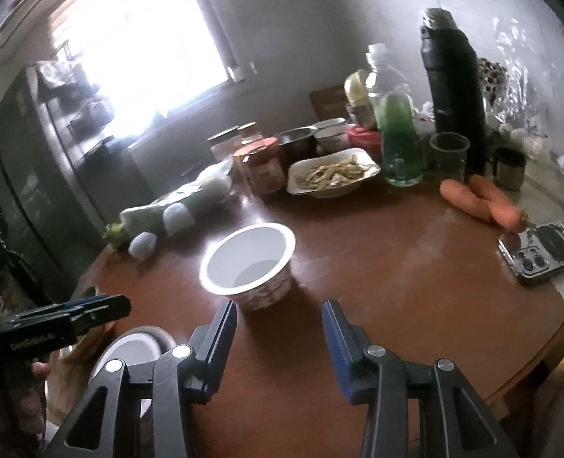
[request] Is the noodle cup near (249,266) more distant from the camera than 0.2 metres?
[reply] Yes.
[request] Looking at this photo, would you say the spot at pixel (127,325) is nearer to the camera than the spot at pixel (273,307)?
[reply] No.
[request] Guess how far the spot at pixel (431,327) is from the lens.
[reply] Approx. 0.166 metres.
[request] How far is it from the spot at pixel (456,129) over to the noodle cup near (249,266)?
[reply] Approx. 0.390 metres.
